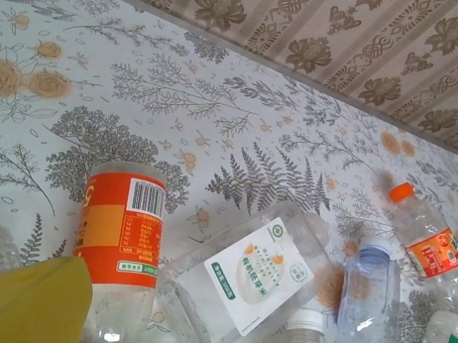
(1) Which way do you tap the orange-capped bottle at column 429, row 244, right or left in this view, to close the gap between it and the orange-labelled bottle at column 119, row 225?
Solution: left
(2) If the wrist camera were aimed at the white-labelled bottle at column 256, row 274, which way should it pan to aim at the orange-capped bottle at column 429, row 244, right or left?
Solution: right
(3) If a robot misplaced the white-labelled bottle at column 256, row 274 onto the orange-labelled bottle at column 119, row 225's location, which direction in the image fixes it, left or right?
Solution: right
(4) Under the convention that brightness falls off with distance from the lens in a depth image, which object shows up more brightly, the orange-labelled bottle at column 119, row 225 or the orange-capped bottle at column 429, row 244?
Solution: the orange-labelled bottle
